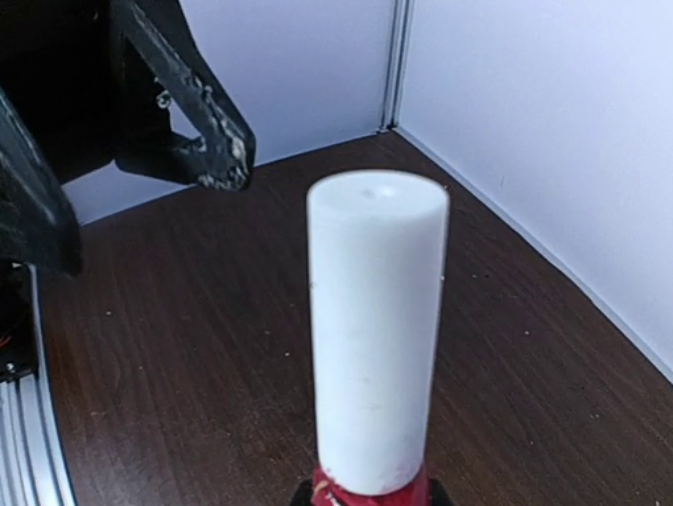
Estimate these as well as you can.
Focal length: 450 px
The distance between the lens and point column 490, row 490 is three hundred ninety-four millimetres.
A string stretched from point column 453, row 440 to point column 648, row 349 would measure three hundred forty-nine millimetres.
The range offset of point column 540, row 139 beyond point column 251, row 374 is one hundred thirty millimetres.
